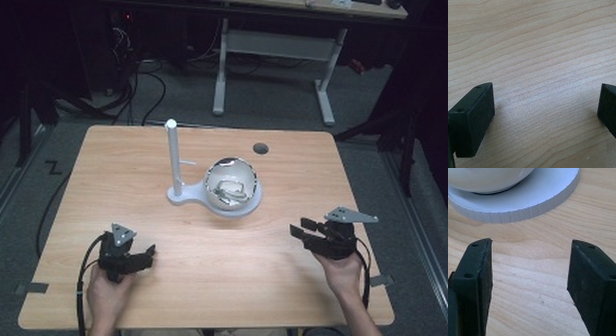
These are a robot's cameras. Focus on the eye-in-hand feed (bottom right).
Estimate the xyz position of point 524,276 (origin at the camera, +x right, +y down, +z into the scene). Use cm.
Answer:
(-0.6, 2.1, 20.6)

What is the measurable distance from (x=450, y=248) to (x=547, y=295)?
0.11 m

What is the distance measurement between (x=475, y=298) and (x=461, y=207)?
198 millimetres

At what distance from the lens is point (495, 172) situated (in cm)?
21.2

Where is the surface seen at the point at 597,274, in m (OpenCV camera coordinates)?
(0.022, 0.008, 0.082)

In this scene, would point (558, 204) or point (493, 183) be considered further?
point (558, 204)

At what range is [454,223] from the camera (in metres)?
0.26

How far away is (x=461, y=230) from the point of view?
0.25 metres

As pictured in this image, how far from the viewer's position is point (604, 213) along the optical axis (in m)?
0.24

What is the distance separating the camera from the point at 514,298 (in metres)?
0.20

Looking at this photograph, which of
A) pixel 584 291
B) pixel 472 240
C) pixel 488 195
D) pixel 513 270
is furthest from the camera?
pixel 488 195

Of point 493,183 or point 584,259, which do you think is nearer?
point 584,259

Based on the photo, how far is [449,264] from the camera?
0.22 m

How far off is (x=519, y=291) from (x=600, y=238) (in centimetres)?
9.0

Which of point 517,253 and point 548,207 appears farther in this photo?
point 548,207

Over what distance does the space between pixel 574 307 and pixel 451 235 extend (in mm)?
145

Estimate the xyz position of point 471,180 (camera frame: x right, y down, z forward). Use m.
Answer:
(-0.056, -0.066, 0.216)

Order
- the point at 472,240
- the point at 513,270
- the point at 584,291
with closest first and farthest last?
1. the point at 584,291
2. the point at 513,270
3. the point at 472,240

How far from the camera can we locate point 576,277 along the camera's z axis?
0.331ft

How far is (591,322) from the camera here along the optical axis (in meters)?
0.09

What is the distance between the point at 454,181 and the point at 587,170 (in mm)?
159

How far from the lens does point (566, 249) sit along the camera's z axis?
0.722 ft

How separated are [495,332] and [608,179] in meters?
0.21
